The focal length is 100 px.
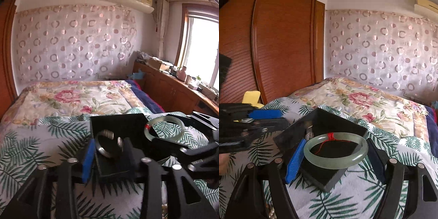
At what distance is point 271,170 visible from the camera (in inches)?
2.32

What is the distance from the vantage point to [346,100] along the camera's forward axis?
3.081 ft

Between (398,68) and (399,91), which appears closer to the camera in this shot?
(398,68)

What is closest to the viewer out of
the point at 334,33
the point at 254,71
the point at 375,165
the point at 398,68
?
the point at 375,165

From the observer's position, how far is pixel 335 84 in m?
1.204

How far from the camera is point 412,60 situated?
3.735 ft

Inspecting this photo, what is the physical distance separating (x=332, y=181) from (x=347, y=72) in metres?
2.070

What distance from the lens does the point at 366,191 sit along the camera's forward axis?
0.128m

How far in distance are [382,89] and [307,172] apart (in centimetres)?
195.5

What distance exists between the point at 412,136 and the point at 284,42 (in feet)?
4.289

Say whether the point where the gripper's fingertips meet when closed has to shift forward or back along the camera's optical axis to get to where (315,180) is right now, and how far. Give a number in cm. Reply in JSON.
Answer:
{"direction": "back", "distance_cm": 1.8}

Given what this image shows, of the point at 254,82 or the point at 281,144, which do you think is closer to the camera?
the point at 281,144

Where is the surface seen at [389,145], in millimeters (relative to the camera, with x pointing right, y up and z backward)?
(142, -84, -203)

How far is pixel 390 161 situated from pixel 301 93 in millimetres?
976

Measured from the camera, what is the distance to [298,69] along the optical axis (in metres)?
1.067

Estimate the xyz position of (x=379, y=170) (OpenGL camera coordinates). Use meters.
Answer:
(0.039, -0.048, -0.064)

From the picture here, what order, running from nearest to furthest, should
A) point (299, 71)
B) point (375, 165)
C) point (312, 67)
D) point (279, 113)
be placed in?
point (375, 165) → point (279, 113) → point (299, 71) → point (312, 67)

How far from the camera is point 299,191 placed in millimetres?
134

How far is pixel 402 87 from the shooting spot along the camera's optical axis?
4.814 ft

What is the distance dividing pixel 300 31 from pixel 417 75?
1832 millimetres

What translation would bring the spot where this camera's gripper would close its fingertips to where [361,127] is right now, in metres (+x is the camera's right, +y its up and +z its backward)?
(0.051, 0.009, -0.055)

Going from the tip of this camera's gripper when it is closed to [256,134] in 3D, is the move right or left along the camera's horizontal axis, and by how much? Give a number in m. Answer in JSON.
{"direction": "left", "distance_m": 0.092}

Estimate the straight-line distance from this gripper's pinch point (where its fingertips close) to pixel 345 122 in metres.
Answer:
0.080

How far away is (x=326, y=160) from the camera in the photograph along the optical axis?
0.078 metres

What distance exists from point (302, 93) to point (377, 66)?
1.399m

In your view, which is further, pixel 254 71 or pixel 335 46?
pixel 335 46

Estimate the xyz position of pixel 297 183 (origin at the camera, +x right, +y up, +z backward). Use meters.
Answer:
(-0.059, -0.133, -0.146)
